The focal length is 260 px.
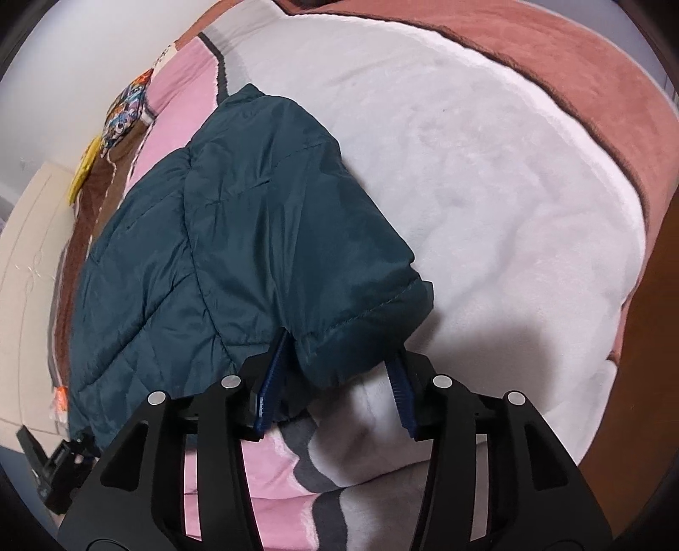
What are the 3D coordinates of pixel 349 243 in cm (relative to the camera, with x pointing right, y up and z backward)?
(0.5, 1.2, -10.7)

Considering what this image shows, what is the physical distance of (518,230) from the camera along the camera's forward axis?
0.413 feet

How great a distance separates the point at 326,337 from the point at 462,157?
0.15 meters

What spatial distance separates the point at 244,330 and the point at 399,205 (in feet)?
0.40

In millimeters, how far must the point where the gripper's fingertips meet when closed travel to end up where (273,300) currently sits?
41

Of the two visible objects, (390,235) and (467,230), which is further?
(467,230)

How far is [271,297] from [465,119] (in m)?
0.19

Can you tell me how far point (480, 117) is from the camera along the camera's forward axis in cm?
15.7

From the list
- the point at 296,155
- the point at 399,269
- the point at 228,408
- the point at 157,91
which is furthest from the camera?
the point at 157,91

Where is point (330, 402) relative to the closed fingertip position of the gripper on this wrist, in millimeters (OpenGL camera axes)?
(-5, -44, -15)

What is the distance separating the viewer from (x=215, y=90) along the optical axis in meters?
0.44

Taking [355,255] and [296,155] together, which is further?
[296,155]

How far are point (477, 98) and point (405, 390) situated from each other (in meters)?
0.23

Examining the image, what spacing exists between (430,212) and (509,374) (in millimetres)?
107

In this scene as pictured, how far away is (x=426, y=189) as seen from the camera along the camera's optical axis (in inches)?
6.24

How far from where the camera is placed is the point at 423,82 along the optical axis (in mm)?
191

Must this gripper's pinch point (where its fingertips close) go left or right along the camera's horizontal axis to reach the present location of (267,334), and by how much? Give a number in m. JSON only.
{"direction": "left", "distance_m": 0.038}

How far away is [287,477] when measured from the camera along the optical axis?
0.491 feet

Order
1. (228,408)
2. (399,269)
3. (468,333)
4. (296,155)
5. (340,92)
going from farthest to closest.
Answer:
(340,92)
(296,155)
(468,333)
(399,269)
(228,408)

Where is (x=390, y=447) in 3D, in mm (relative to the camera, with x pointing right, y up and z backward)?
(30, -100, -120)

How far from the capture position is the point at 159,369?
137mm

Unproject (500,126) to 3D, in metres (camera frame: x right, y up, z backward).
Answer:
(0.126, 0.113, -0.148)

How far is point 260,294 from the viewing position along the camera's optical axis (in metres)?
0.13

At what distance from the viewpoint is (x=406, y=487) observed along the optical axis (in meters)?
0.11

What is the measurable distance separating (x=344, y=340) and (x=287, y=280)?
4.5cm

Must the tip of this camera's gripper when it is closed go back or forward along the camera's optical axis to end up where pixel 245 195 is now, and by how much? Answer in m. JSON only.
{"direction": "forward", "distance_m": 0.026}
